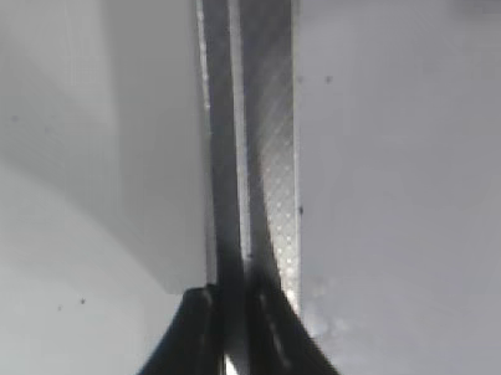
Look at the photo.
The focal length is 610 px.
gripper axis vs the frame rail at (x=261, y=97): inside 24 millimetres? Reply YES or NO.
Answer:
NO
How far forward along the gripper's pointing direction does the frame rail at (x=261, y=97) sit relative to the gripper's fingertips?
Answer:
The approach depth from the fingertips to the frame rail at (x=261, y=97) is about 0.3 inches.
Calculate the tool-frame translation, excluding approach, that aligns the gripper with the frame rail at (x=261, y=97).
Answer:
To center the frame rail at (x=261, y=97) on the tool axis, the gripper moves 0.2 inches right and 2.0 inches up.
